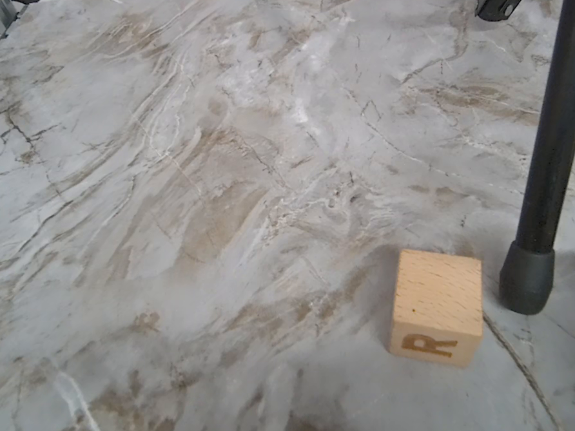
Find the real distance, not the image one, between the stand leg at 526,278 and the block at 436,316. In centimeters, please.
4.0 cm
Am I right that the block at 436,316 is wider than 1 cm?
yes
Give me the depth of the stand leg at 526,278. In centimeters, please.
16.2 cm
